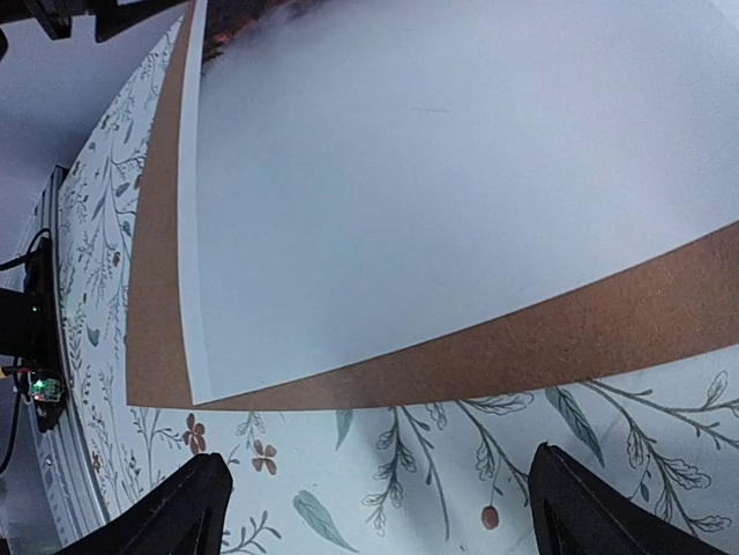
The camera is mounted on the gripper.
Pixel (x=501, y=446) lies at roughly 11 centimetres from the camera.
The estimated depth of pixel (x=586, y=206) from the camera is 11 centimetres.
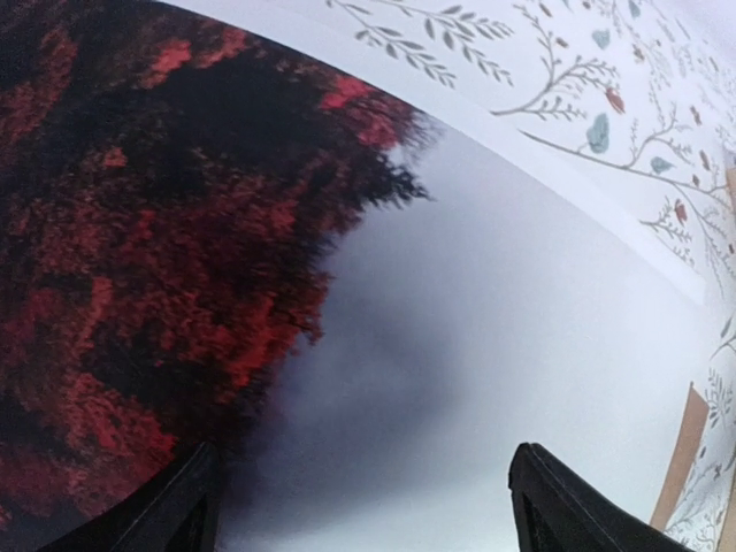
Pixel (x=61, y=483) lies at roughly 8 centimetres from the camera.
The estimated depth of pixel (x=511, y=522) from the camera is 12 centimetres.
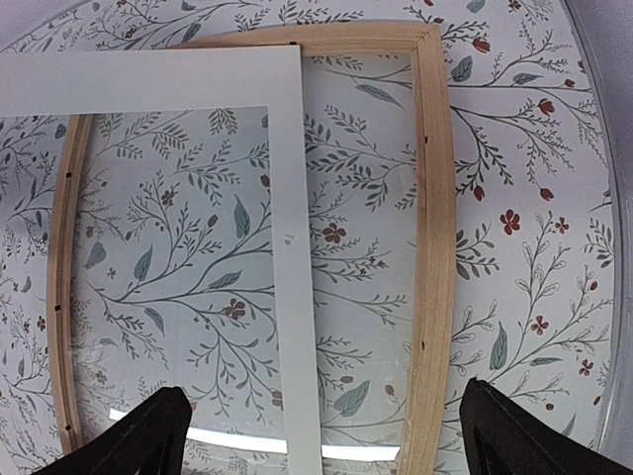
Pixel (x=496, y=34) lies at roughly 23 centimetres from the camera.
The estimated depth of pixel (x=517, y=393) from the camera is 20 centimetres.
